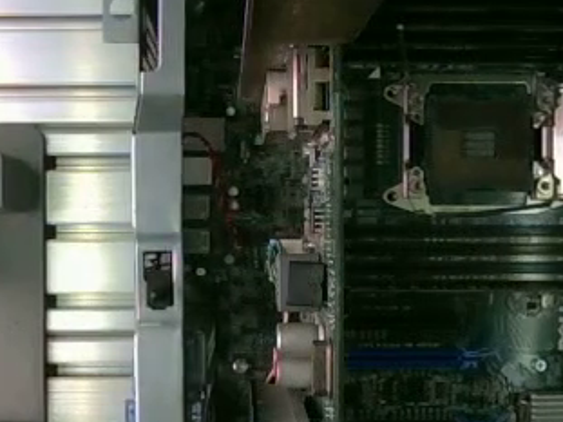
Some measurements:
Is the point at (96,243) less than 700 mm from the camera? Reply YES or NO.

YES

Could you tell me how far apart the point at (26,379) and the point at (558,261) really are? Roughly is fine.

305 mm

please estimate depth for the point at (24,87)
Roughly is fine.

406 mm

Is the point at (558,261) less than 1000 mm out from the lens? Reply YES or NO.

YES

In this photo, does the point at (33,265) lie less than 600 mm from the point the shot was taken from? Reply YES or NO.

YES

